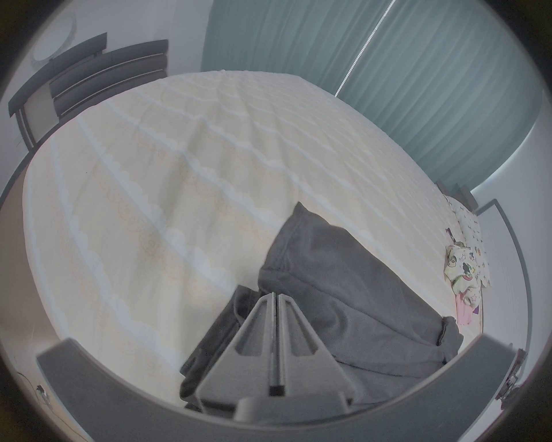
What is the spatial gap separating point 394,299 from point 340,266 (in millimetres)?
103

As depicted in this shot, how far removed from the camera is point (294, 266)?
0.126 metres

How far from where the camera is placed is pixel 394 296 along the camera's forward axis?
148 mm

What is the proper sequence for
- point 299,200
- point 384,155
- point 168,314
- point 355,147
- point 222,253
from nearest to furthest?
point 168,314 → point 222,253 → point 299,200 → point 355,147 → point 384,155

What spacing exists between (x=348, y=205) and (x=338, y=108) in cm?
67.9

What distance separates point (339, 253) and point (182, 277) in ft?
0.488

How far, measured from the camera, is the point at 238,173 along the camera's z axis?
0.578 feet

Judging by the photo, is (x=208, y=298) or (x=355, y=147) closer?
(x=208, y=298)

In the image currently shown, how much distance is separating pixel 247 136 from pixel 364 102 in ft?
4.622

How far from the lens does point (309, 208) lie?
18.7cm

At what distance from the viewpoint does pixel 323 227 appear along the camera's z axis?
0.532ft

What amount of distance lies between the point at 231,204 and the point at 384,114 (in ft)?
5.082

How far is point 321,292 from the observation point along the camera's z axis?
0.121 metres

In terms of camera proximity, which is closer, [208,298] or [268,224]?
[208,298]

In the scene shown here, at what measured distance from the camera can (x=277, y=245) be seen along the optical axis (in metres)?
0.145

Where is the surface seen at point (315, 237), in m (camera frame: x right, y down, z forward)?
(0.043, 0.017, 0.154)

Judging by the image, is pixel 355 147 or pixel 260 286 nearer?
pixel 260 286

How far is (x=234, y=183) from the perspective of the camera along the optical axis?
0.551 ft

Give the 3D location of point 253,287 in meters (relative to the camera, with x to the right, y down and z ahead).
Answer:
(-0.018, 0.056, 0.120)

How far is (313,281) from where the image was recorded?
123 mm

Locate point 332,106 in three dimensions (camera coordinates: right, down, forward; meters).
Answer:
(0.258, -0.512, 0.544)

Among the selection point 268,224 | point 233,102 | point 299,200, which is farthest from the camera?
point 233,102

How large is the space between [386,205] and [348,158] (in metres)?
0.131
